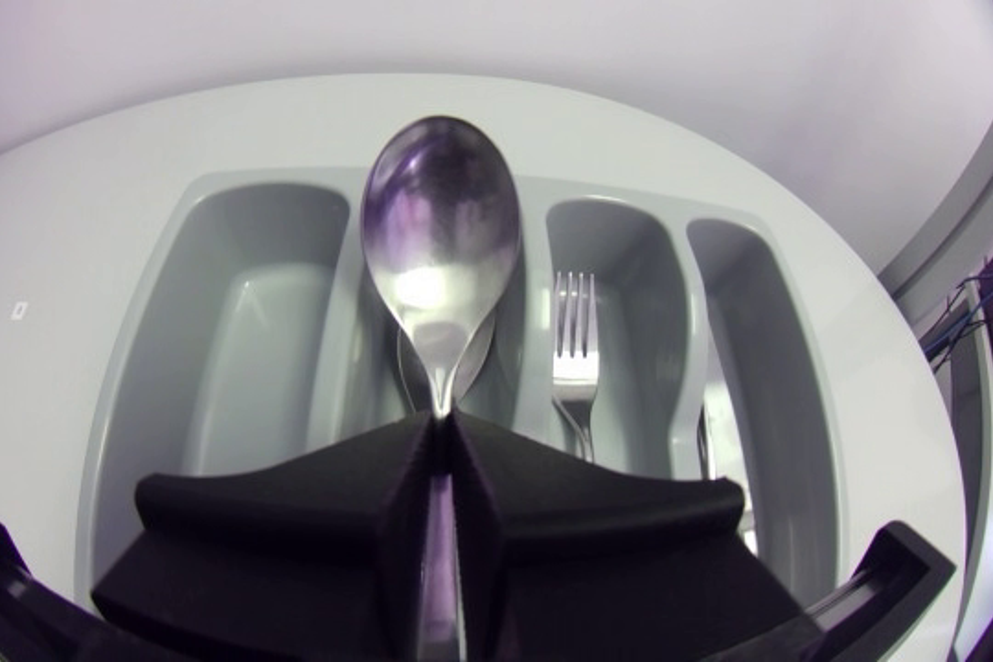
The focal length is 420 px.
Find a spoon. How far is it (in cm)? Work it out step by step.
Pixel: (440, 210)
Edge pixels: (441, 118), (441, 418)
Size in the image = 418 - 118 = 300 px
Physical size: about 7.2 cm
Distance from the camera = focal length * physical size / size in the image = 420 * 7.2 / 300 = 10.1 cm
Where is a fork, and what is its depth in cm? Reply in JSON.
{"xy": [576, 304], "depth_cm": 18.2}
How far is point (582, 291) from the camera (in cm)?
18.2
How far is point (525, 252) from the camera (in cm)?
14.9
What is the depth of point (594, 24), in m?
0.294
